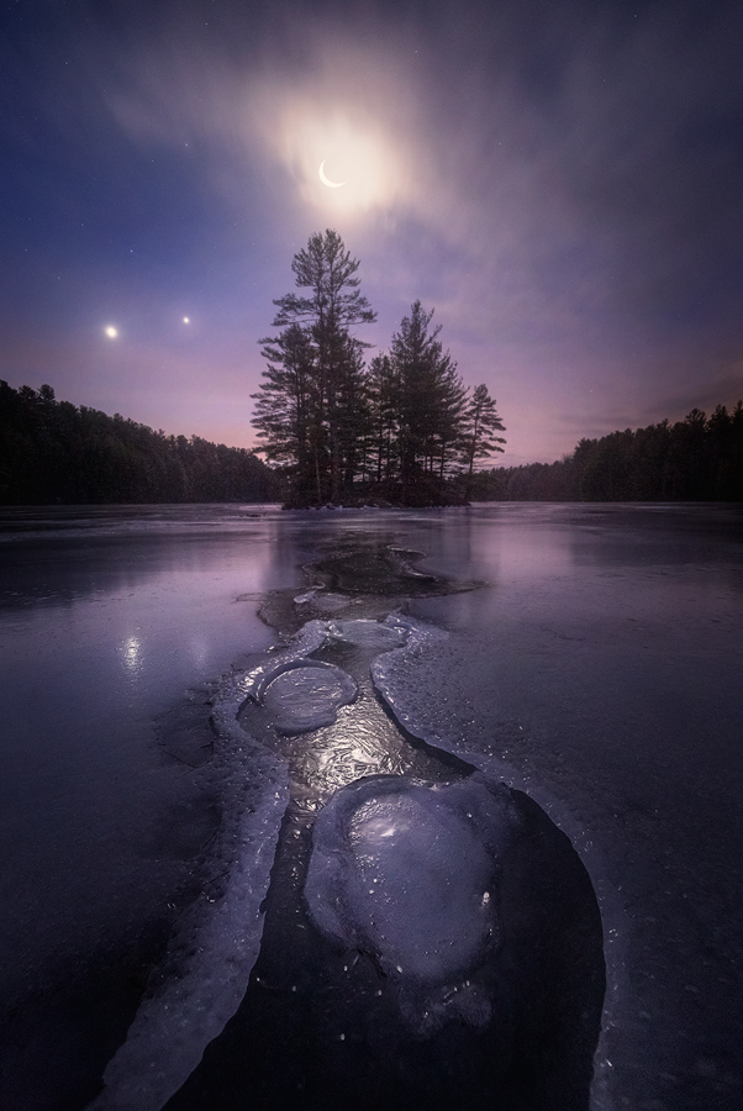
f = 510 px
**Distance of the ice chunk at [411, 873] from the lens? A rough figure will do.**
111 cm from the camera.

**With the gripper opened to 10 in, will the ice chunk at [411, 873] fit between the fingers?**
no

